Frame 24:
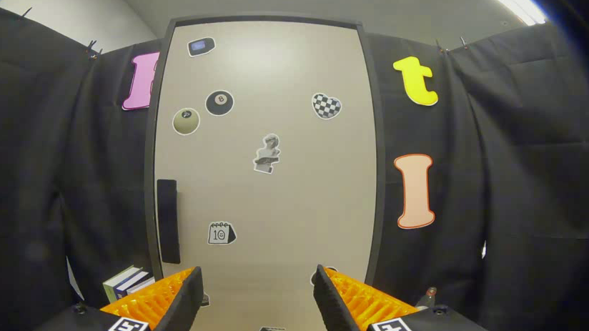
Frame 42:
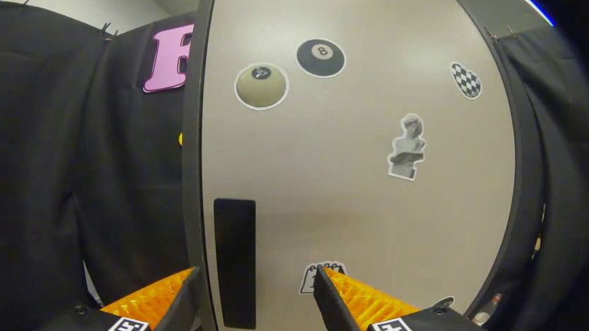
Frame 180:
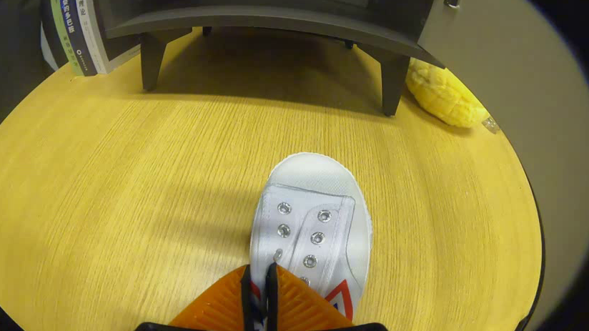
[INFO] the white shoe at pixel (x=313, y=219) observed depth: 0.144 m.
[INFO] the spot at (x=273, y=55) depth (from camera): 0.382 m.
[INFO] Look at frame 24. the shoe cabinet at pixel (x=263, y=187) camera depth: 0.329 m.
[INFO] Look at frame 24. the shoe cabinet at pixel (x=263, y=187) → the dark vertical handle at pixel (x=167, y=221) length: 0.152 m.
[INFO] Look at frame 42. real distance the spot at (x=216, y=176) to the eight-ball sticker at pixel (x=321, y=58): 0.144 m.
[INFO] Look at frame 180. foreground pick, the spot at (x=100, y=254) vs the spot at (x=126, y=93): The spot at (x=100, y=254).
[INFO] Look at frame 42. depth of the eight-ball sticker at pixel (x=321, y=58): 0.181 m.
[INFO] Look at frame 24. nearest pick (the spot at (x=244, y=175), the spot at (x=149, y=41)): The spot at (x=244, y=175).
